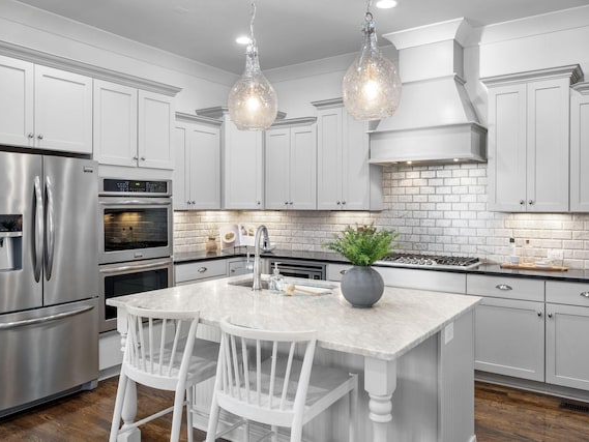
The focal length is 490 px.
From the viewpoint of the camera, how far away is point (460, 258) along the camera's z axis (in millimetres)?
4608

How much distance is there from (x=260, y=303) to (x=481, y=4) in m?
3.06

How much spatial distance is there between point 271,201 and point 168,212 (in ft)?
4.65

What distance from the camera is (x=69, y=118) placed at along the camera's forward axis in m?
3.88

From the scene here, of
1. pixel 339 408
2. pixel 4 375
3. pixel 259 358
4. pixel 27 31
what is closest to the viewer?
pixel 259 358

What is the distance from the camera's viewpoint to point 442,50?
4453 millimetres

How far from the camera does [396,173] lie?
516 cm

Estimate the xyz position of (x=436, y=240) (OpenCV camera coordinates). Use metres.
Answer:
(1.42, 0.20, 4.93)

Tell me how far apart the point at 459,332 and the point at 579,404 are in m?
1.80

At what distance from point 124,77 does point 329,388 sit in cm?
328

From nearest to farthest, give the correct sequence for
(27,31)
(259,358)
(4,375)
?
(259,358)
(4,375)
(27,31)

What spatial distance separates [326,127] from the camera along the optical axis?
5.23m

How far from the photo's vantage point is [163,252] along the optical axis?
15.0ft

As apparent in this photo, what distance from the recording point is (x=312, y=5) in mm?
3993

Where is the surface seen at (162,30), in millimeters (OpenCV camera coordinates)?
(-1232, -1770, 4538)

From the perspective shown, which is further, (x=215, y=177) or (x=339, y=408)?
(x=215, y=177)

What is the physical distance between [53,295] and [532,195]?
389cm

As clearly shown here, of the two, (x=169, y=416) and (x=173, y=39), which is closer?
(x=169, y=416)

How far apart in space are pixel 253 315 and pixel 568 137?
3040mm

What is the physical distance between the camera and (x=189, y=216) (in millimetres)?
5597

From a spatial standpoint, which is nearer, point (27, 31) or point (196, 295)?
point (196, 295)

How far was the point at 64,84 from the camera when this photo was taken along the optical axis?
12.6 feet

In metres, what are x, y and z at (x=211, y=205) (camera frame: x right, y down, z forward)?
(-0.93, -0.18, 5.51)
